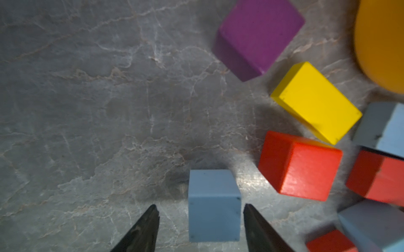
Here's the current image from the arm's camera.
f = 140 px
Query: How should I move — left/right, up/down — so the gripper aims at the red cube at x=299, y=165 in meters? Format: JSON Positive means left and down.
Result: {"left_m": -0.052, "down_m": -0.037}
